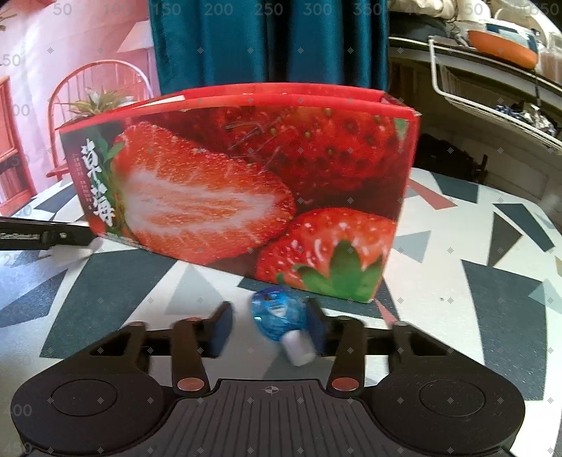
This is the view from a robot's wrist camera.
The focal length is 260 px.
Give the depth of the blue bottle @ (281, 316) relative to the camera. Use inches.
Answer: 5.7 inches.
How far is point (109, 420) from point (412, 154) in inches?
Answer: 5.8 inches.
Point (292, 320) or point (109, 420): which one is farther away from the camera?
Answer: Point (292, 320).
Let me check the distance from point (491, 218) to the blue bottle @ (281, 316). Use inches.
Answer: 12.9 inches.
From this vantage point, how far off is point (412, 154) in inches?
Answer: 4.3 inches.
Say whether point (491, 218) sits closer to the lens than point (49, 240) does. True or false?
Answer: False.
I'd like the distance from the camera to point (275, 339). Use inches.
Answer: 5.9 inches.
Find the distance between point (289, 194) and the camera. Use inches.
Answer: 5.6 inches.
